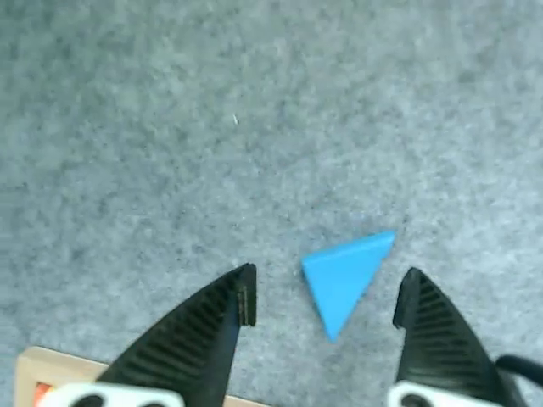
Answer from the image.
the light blue triangle at (345, 273) depth value: 138 mm.
camera depth of pixel (273, 241): 145 mm.
range the light blue triangle at (345, 273) to pixel (468, 290): 46 mm.
estimated depth of pixel (310, 158): 138 mm.
